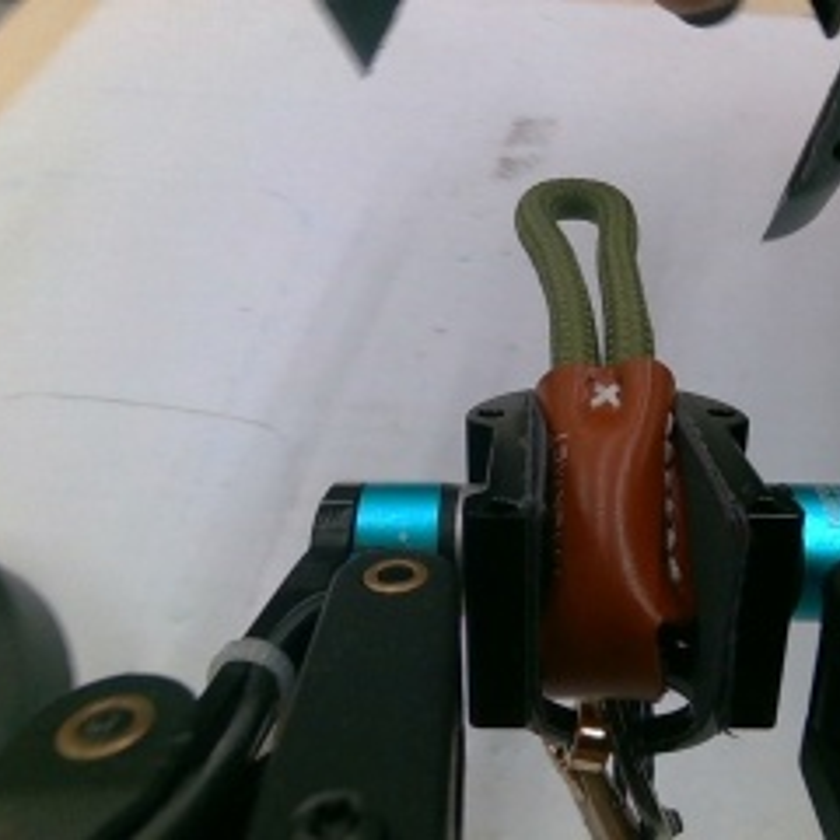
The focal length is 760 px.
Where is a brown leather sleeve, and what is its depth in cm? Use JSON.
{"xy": [621, 593], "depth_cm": 8.5}
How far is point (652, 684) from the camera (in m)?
0.09
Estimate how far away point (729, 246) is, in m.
0.34
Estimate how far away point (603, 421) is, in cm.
9.6
